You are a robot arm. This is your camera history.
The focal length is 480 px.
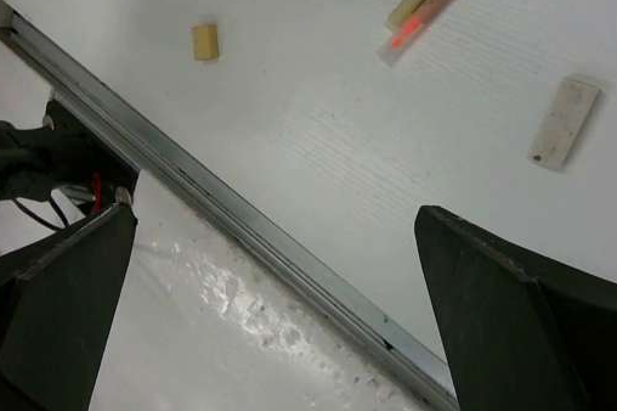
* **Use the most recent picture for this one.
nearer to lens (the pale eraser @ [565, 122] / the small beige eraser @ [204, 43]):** pale eraser
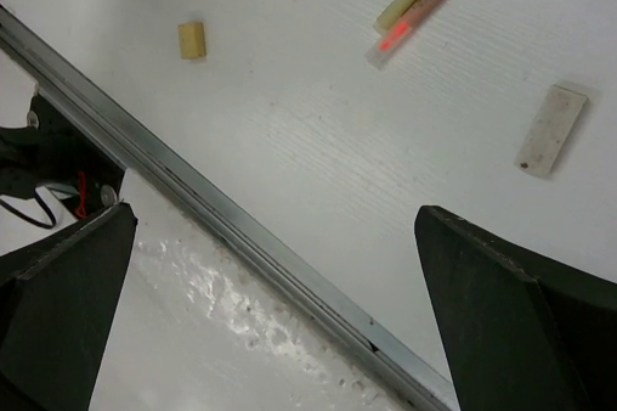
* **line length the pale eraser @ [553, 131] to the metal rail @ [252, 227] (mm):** 272
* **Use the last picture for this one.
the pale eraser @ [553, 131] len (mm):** 55
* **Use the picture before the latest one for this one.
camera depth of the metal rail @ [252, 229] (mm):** 481
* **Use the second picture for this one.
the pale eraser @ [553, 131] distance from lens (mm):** 288
